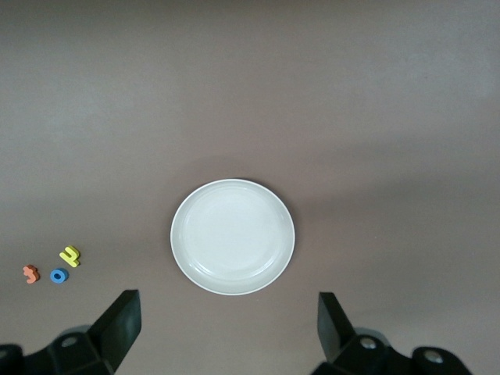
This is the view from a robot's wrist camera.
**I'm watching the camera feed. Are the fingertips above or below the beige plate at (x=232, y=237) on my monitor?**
below

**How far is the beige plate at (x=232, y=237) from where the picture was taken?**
50.4 cm

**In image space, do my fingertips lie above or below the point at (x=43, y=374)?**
above

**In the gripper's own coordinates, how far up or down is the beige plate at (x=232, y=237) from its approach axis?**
6.0 cm down

